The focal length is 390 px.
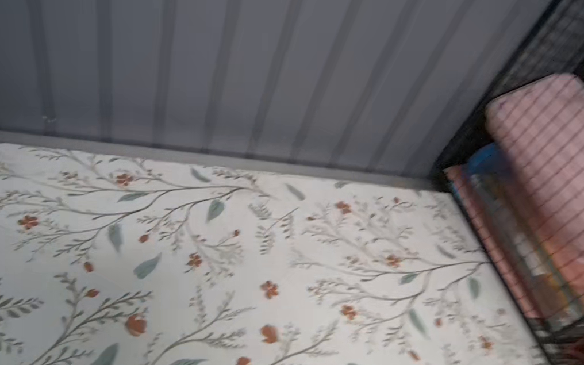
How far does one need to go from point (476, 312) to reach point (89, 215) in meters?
0.384

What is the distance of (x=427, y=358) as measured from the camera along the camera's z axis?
34.7 cm

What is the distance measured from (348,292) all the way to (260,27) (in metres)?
0.253

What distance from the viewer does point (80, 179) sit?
351 mm

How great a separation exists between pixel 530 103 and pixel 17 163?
53.3cm

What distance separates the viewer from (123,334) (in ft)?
0.883

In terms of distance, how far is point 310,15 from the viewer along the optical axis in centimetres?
39.0

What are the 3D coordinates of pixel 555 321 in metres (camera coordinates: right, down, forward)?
(0.253, 0.128, 0.405)

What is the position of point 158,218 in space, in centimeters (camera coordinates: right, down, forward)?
(-12.7, 3.2, 35.2)

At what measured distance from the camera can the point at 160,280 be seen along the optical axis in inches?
12.15

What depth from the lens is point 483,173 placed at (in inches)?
20.06

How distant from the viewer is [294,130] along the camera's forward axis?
1.567 ft

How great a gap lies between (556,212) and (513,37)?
0.179 metres

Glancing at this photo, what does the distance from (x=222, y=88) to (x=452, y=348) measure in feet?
1.075

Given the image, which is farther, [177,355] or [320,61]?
[320,61]

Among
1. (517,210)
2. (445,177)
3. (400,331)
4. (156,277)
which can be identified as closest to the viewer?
(156,277)

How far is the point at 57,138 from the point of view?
0.400 metres

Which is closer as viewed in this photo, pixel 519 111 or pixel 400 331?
pixel 400 331

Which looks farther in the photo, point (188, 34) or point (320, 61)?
point (320, 61)

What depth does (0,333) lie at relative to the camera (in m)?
0.239

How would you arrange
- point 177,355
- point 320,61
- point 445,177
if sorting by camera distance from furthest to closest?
point 445,177 → point 320,61 → point 177,355

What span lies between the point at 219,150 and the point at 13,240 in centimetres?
24.6

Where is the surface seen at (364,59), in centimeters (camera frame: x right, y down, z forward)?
(7.4, -12.1, 43.6)
